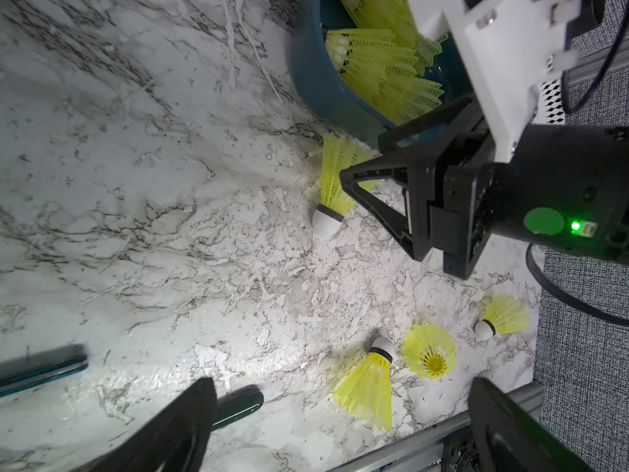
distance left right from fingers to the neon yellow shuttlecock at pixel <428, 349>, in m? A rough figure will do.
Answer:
right by 0.12 metres
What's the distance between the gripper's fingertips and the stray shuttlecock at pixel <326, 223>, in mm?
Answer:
148 millimetres
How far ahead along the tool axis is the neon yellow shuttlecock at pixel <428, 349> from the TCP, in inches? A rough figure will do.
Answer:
7 inches
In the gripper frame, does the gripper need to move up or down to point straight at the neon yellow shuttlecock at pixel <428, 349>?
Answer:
down
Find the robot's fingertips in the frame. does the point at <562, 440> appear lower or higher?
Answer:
lower
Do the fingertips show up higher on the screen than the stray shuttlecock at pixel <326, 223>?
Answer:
no
